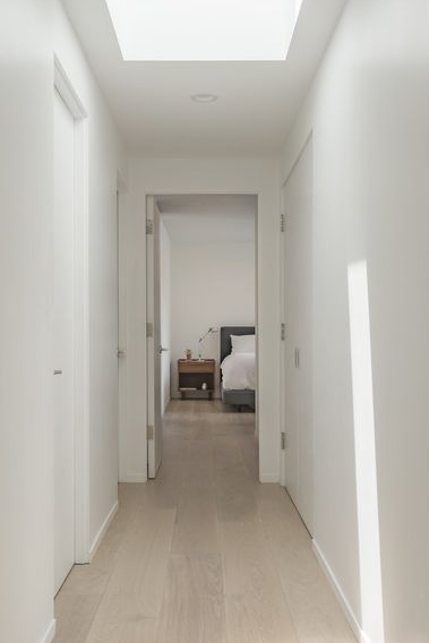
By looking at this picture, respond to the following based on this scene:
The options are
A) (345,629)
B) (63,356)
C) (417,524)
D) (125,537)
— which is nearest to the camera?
(417,524)

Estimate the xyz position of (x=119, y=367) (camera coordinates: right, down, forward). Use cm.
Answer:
(-69, 33, 526)

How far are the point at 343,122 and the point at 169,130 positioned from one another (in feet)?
6.52

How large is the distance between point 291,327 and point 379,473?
2.50 metres

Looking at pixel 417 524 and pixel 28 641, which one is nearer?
pixel 417 524

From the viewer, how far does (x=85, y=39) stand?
10.4 ft

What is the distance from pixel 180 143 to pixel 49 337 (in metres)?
2.73

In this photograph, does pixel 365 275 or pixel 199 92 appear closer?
pixel 365 275

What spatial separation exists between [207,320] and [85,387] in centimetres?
753

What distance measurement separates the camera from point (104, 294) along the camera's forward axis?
402 cm

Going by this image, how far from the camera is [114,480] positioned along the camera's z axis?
14.4 feet

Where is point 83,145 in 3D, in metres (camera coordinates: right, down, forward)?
(-0.62, -0.82, 3.42)

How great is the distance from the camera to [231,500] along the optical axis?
4655 millimetres

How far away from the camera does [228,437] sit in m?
7.12

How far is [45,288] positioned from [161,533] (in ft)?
6.16

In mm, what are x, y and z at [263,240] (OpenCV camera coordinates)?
(352, -586, 5302)

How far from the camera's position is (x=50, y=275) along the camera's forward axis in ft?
8.56

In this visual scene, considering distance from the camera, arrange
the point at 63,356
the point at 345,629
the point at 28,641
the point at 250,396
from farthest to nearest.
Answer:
the point at 250,396
the point at 63,356
the point at 345,629
the point at 28,641

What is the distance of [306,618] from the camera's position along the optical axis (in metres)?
2.77

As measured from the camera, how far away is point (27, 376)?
2.25 meters

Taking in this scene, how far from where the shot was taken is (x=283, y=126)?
179 inches

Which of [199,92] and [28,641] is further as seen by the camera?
[199,92]

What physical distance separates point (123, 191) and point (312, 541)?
2802 mm
